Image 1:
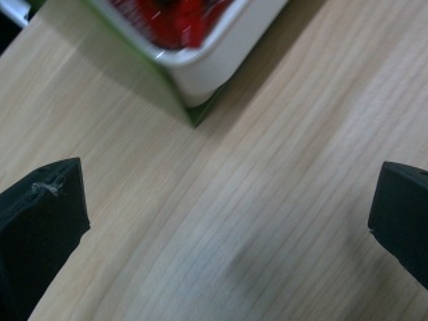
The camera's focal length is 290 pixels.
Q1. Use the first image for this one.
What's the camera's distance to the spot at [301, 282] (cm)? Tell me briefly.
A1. Around 11 cm.

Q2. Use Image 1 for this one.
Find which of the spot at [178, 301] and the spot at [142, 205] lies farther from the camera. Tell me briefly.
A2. It would be the spot at [142, 205].

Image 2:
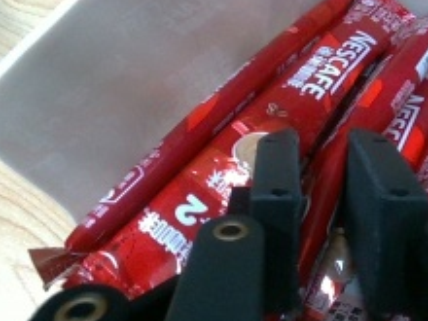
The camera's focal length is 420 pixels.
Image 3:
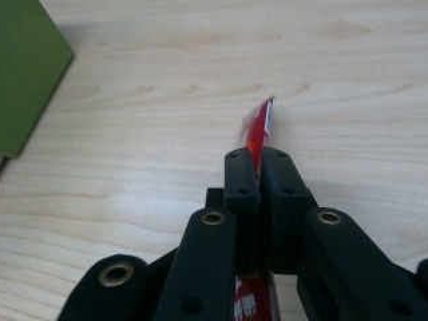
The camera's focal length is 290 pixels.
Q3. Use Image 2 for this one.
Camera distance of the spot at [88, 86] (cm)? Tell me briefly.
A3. Approximately 9 cm.

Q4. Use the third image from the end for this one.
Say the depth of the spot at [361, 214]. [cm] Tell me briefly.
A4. Close to 11 cm.

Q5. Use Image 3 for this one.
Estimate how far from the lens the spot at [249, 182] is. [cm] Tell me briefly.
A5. Roughly 8 cm from the viewpoint.

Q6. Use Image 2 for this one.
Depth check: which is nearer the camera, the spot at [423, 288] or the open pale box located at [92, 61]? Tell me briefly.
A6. It's the spot at [423, 288].

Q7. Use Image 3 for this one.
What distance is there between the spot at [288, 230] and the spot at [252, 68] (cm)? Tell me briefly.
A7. Straight line: 17 cm.

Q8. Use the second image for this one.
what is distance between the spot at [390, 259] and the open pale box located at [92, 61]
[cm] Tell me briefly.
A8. About 7 cm.

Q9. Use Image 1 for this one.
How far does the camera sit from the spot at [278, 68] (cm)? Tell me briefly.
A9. The camera is 16 cm from the spot at [278, 68].

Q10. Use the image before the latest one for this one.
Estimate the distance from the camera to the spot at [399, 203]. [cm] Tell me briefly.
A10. About 7 cm from the camera.

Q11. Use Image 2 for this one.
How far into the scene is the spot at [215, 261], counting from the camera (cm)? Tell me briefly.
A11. Its depth is about 6 cm.

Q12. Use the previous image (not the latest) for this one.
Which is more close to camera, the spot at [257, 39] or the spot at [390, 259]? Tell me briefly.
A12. The nearer one is the spot at [390, 259].

